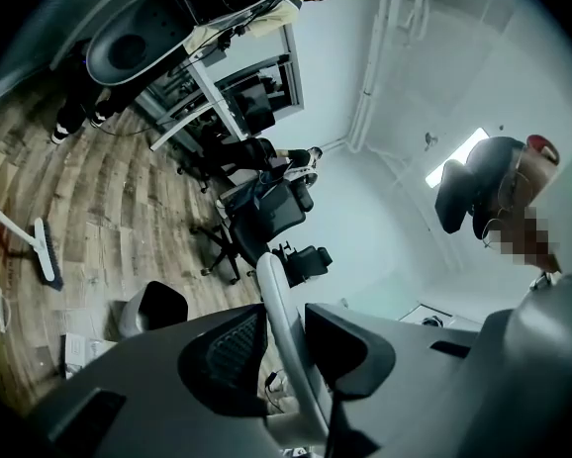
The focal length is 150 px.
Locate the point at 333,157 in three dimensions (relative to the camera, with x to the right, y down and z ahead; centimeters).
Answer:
(114.2, -171.0, 328.2)

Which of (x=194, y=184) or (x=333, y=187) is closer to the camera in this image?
(x=194, y=184)

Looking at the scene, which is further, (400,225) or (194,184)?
(400,225)

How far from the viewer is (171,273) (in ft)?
2.695

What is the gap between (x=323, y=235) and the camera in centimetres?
296.9

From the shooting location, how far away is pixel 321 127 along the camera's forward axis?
2.467 m

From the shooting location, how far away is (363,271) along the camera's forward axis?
2683 millimetres

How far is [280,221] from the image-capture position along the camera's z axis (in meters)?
1.626

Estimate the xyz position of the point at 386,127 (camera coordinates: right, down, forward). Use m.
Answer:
(2.115, -2.170, 2.440)

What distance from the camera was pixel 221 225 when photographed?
1611mm

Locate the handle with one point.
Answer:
(278, 303)

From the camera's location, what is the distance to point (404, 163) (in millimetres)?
2518

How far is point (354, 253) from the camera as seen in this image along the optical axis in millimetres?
2793

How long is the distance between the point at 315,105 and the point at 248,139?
159.3 cm

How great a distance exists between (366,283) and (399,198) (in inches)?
79.62

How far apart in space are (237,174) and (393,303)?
4.014m

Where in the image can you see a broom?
[46,254]

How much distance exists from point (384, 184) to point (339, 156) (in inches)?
48.35
